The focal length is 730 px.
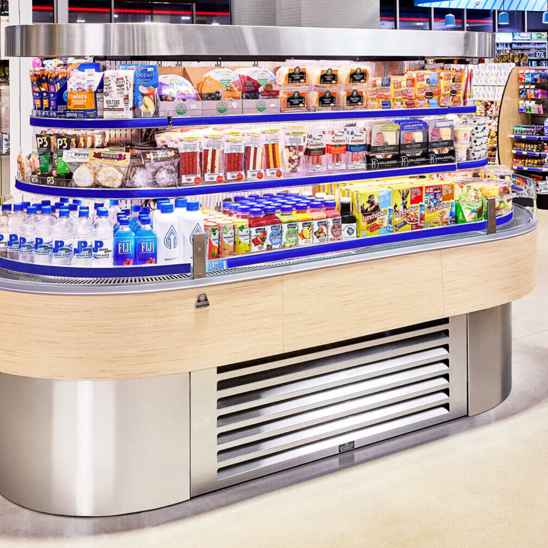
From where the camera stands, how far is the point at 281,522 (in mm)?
2921

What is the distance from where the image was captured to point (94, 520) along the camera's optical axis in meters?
2.95

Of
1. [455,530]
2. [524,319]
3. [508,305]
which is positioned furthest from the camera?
[524,319]

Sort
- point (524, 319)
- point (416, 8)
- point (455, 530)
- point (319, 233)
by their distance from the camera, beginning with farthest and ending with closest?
point (416, 8)
point (524, 319)
point (319, 233)
point (455, 530)

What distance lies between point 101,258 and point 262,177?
816 mm

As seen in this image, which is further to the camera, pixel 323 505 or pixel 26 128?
pixel 26 128

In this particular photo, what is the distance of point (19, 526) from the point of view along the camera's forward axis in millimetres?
2913

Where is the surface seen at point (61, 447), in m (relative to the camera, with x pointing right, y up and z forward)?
(-0.85, -0.69, 2.95)

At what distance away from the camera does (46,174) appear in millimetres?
3113

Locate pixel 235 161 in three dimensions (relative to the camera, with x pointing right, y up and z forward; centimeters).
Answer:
(-17, 49, 320)

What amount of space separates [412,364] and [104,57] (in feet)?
6.72

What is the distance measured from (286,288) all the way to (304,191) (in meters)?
0.77

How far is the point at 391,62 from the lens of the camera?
3.84m

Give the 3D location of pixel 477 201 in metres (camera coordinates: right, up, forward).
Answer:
(1.07, 0.38, 3.84)

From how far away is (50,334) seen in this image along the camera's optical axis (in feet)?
9.18

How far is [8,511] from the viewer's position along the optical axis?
3026mm

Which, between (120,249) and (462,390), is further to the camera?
(462,390)

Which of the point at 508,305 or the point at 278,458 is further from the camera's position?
the point at 508,305

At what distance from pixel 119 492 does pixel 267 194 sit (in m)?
1.56

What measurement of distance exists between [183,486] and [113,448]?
350mm

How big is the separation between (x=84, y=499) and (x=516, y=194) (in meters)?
3.21

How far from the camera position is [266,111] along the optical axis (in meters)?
3.27

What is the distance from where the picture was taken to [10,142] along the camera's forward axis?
5.66 metres
